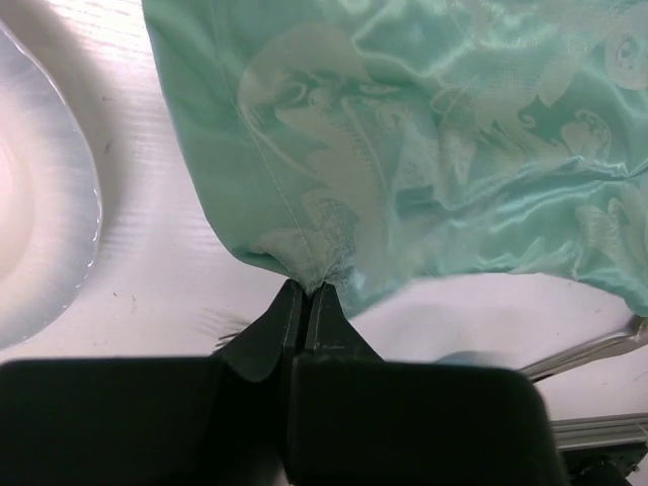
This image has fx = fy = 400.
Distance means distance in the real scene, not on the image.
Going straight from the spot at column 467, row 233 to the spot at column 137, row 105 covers 19.6 centimeters.
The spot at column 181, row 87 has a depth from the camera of 16.9 centimeters.
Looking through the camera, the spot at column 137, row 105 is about 20.9 centimeters away.
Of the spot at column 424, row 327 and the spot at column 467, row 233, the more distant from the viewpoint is the spot at column 424, row 327.
